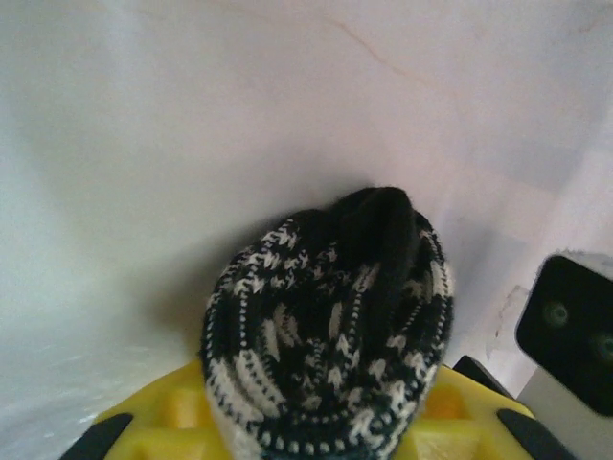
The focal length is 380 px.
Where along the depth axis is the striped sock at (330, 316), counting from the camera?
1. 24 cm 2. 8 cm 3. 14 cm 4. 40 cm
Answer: 2. 8 cm
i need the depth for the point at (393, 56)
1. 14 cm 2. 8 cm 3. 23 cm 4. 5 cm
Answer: 2. 8 cm
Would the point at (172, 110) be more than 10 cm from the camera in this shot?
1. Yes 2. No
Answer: 2. No
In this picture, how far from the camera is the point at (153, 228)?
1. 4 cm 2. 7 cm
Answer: 2. 7 cm
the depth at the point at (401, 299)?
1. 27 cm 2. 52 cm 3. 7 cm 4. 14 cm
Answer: 3. 7 cm
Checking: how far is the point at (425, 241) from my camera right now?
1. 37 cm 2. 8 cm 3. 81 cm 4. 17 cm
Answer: 2. 8 cm
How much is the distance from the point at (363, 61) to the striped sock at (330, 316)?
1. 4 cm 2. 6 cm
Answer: 2. 6 cm
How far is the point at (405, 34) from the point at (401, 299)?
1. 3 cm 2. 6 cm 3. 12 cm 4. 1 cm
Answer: 2. 6 cm
